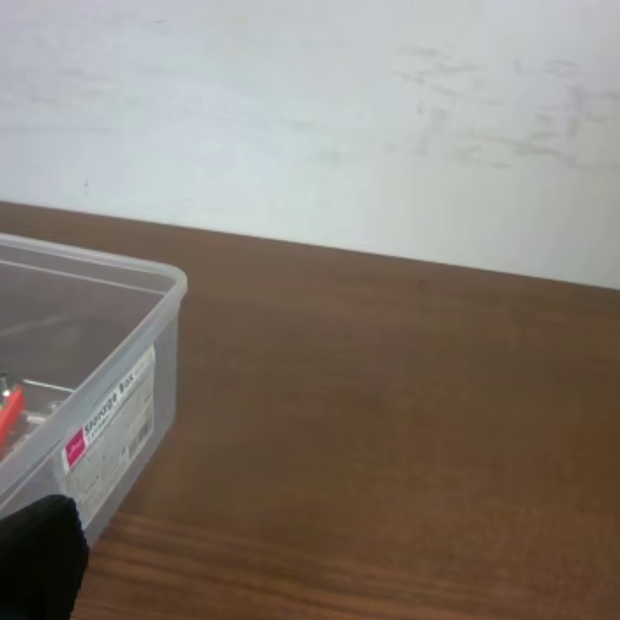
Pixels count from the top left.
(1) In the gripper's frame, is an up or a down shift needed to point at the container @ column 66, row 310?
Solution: down
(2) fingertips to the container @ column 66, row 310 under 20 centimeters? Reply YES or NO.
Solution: NO
